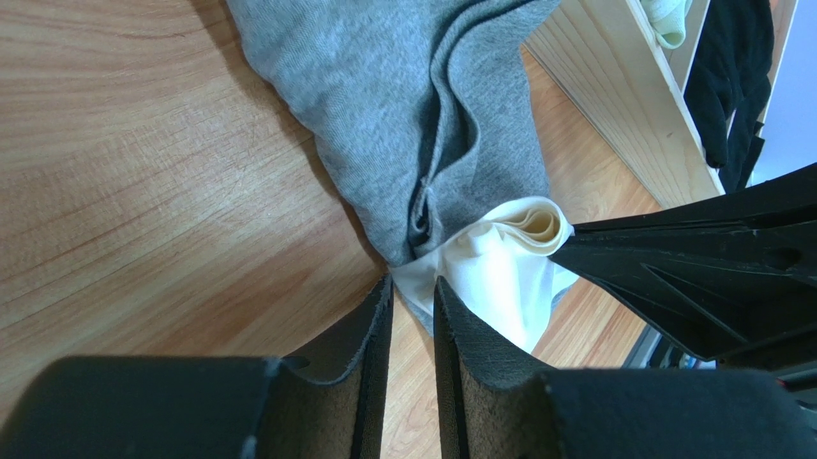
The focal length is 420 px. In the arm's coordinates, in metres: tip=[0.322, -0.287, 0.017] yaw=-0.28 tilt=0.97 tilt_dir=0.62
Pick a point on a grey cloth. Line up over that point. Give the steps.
Grey cloth: pixel (403, 115)
Spot straight below the gripper: (412, 286)
Error right in the picture ≈ -0.010 m
Error up in the picture ≈ 0.059 m
Picture right, in the arm's axes = (cos(yaw), sin(yaw)) = (cos(-0.28), sin(-0.28)) = (0.961, -0.276)
Picture up, in the arm's axes = (-sin(yaw), cos(yaw)) = (0.276, 0.961)
Move = error right × picture right + error up × picture up = -0.010 × (0.961, -0.276) + 0.059 × (0.276, 0.961) = (0.007, 0.059) m
Target = tip + move = (0.322, -0.287) + (0.007, 0.059) = (0.329, -0.228) m
Distance to move = √(0.007² + 0.059²) = 0.059 m
Lined up before moving (within 0.02 m)? 0.059 ≥ 0.02, so no
